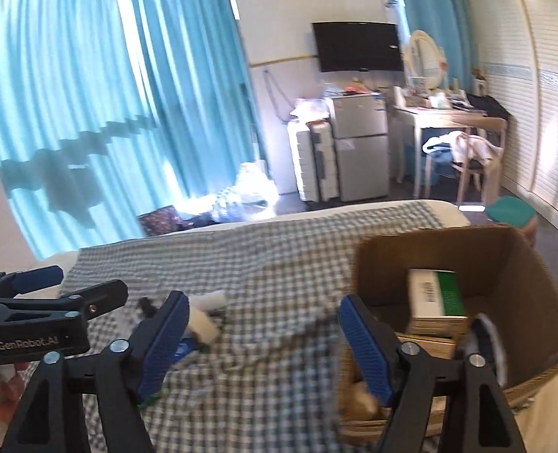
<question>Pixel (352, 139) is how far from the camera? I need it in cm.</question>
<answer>167.9 cm</answer>
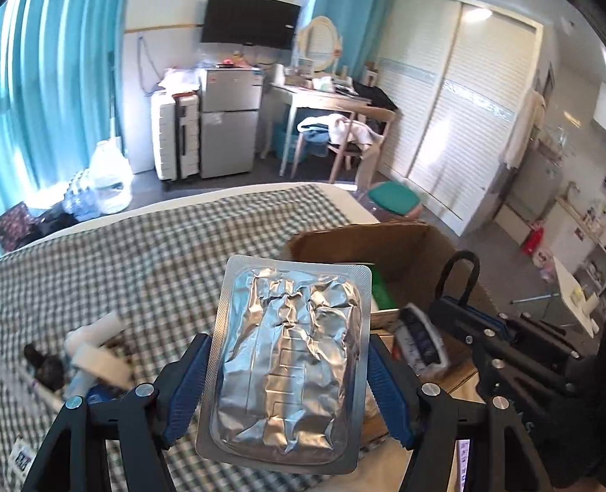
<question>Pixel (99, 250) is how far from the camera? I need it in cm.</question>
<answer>37.8 cm</answer>
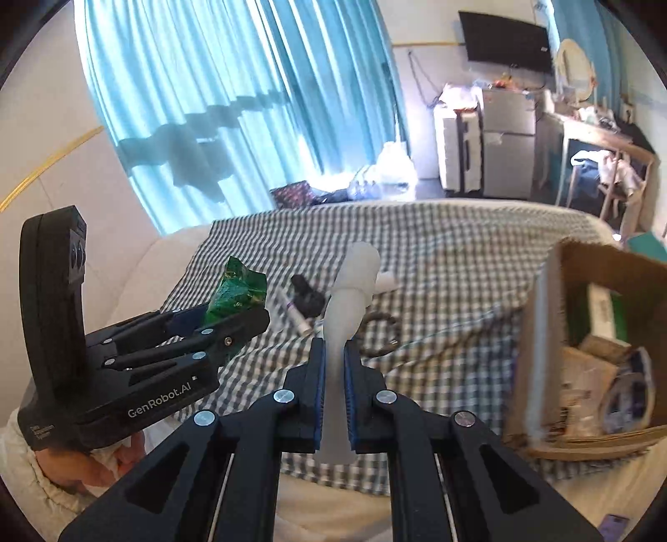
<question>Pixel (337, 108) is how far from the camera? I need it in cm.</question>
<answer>181.8 cm</answer>
